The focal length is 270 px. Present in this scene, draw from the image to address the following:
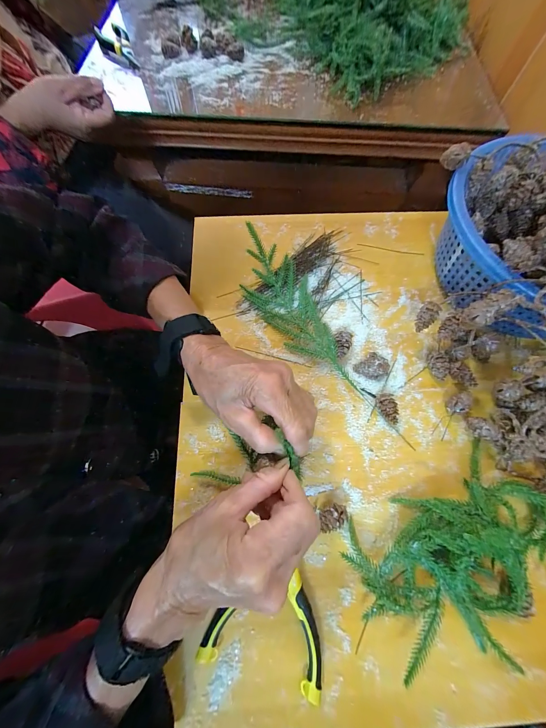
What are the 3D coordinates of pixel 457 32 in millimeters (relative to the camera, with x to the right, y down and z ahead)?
(378, -677, 554)

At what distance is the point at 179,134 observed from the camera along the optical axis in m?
0.508

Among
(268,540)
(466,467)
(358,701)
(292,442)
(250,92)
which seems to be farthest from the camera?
(250,92)

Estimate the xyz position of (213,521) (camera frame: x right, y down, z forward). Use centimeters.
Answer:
(-4.0, 10.6, 18.2)

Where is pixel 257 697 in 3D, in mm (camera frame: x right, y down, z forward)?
(-13, 289, 235)

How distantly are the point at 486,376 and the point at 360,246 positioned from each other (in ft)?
0.819

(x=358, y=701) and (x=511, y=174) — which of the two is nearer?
(x=358, y=701)

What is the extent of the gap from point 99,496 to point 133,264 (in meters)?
0.234

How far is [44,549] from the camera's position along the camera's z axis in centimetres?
22.7

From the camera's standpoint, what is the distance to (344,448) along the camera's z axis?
310mm

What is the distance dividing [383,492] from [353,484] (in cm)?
3.3

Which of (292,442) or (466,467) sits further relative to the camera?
(466,467)

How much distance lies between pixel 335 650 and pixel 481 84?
34.93 inches

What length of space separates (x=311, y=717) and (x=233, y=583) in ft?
0.660

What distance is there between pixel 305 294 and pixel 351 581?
329mm

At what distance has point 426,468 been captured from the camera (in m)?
0.304

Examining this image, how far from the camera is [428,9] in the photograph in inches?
20.85

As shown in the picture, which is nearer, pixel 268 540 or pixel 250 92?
pixel 268 540

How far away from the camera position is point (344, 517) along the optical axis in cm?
26.6

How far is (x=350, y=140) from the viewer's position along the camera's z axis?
50.8 centimetres

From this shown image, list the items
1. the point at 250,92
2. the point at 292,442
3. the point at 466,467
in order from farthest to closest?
1. the point at 250,92
2. the point at 466,467
3. the point at 292,442

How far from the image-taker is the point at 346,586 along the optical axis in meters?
0.265

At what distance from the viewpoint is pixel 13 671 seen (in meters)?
0.188
